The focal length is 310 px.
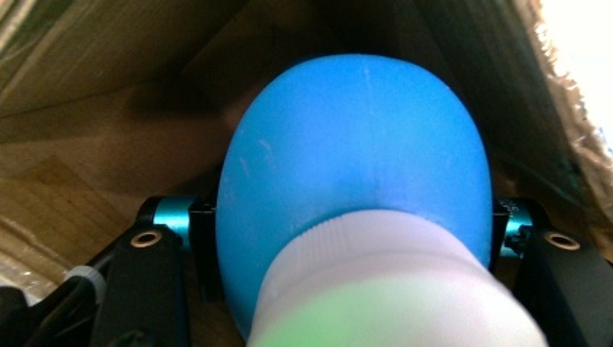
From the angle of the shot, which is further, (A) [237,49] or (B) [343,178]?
(A) [237,49]

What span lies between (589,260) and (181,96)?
0.576 feet

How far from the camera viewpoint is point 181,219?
3.15 inches

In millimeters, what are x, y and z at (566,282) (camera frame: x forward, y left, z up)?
(62, -52, -22)

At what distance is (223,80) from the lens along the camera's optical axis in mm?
197

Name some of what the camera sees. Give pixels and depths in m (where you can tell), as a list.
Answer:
- white ribbed collar (376, 276)
- blue rounded container (347, 152): 0.065 m

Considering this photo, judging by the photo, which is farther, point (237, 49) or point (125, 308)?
point (237, 49)

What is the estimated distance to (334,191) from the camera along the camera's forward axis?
0.07m

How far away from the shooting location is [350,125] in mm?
66

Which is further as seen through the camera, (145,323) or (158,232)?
(158,232)

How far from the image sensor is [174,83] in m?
0.17

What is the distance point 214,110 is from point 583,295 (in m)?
0.19

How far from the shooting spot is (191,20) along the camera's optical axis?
0.410ft

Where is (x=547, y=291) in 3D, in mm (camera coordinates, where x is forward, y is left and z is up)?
(64, -50, -24)

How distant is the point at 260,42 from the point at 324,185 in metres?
0.15

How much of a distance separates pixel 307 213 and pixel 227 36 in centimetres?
15.9

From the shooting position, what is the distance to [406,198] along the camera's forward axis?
6.6cm

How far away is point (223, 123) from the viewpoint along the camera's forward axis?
20.0 cm
